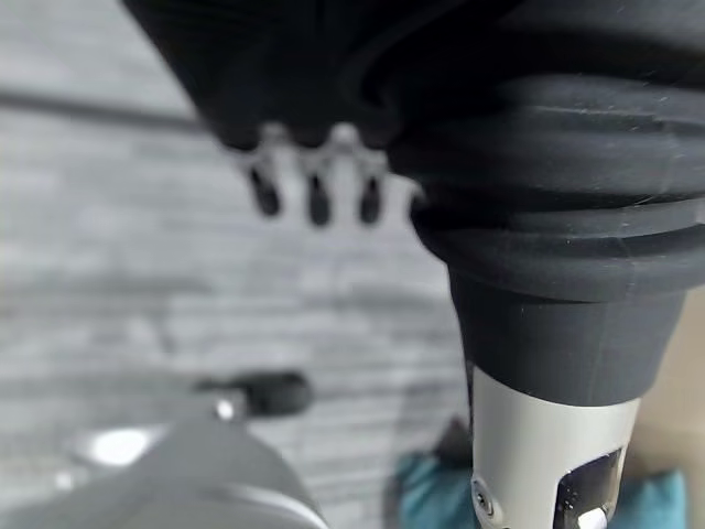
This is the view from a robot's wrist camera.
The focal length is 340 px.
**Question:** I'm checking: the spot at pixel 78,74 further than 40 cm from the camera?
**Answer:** yep

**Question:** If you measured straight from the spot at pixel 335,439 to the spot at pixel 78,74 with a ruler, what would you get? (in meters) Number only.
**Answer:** 0.811

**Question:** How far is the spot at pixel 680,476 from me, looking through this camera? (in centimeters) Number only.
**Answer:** 34.5

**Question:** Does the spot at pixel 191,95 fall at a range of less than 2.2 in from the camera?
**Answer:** nope

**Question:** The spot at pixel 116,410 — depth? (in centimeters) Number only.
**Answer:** 49.3

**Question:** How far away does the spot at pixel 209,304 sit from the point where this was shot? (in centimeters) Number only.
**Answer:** 56.8

